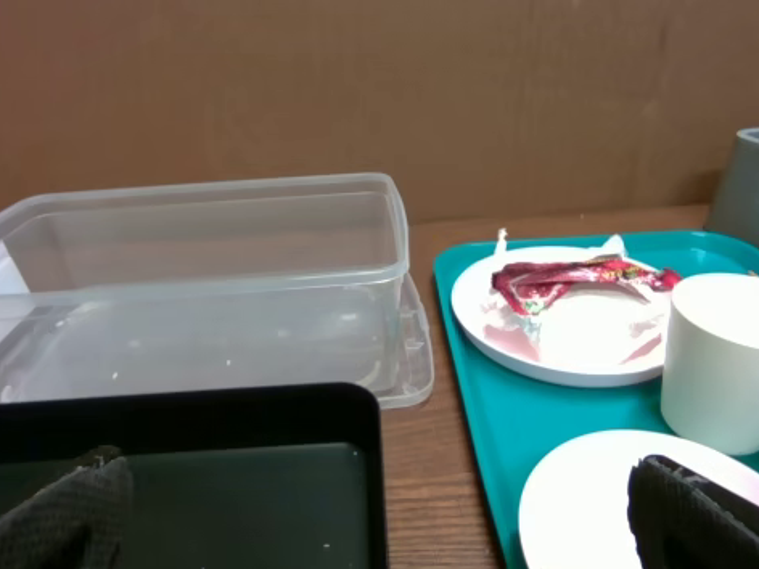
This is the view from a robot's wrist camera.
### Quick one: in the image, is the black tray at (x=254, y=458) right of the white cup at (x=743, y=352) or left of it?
left

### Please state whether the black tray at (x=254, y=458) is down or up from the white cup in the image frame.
down

